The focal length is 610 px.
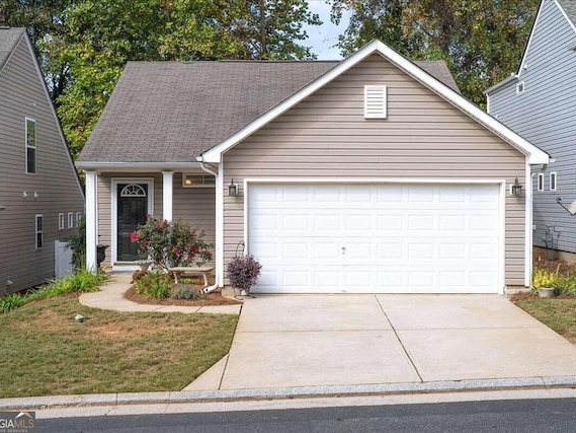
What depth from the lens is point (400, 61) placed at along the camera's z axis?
1166 cm

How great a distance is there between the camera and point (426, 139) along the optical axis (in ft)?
39.2

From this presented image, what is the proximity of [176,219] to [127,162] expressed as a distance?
2.02m

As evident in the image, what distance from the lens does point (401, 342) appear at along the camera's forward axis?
849cm

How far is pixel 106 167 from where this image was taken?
14.2 m

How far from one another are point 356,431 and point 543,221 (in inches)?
608

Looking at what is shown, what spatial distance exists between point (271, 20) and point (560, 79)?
1441 centimetres

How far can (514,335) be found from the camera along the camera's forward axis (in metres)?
8.78

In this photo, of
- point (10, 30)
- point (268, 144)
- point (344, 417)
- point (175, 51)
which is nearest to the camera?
point (344, 417)

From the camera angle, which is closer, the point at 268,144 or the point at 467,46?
the point at 268,144

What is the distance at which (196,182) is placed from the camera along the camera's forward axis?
1525 cm

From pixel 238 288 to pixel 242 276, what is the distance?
13.5 inches

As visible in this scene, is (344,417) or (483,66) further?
(483,66)

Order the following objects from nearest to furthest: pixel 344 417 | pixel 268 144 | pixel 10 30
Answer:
pixel 344 417, pixel 268 144, pixel 10 30

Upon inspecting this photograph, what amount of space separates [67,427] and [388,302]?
6.75 meters

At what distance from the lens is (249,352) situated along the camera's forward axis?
8.08 metres

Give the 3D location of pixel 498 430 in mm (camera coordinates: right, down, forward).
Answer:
(1902, 1929, 5476)

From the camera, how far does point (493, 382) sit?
22.0 ft

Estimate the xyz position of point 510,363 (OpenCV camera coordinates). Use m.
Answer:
(2.72, 1.79, 7.40)

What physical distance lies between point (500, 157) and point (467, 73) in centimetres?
1794

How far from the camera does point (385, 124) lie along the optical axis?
12.0 metres

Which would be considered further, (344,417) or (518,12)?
(518,12)

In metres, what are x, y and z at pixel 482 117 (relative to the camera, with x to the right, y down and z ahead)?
(3.71, -1.89, 11.56)
